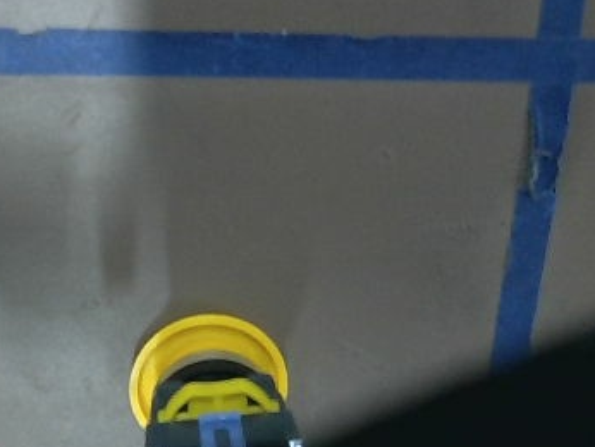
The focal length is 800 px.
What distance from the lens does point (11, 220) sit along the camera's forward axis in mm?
176

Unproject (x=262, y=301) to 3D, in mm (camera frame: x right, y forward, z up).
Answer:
(-9, 195, -19)

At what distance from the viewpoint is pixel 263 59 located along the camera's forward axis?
175mm

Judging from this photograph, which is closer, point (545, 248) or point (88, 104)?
point (88, 104)

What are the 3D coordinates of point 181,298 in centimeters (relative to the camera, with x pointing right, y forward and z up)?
(-2.8, 19.0, -1.8)

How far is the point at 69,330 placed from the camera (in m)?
0.19

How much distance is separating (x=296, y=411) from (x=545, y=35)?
0.356 ft

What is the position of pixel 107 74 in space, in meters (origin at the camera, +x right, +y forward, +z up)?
(-0.041, 0.170, 0.033)

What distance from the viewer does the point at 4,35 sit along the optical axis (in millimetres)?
163

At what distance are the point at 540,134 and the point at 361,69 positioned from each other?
0.05 meters

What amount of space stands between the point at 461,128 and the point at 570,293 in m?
0.05

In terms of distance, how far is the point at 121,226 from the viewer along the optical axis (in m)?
0.18

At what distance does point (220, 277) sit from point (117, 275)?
0.03m

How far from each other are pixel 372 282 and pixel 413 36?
0.195 feet

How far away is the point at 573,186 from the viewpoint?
0.20 meters

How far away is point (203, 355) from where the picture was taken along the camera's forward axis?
190 mm

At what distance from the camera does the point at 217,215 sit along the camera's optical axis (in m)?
0.18

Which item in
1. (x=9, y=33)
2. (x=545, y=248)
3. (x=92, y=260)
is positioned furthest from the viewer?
(x=545, y=248)

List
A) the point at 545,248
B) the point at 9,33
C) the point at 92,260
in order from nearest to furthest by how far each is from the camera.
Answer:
1. the point at 9,33
2. the point at 92,260
3. the point at 545,248

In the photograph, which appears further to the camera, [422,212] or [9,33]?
[422,212]

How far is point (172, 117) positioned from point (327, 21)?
0.04 metres

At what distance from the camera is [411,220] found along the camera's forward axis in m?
0.20
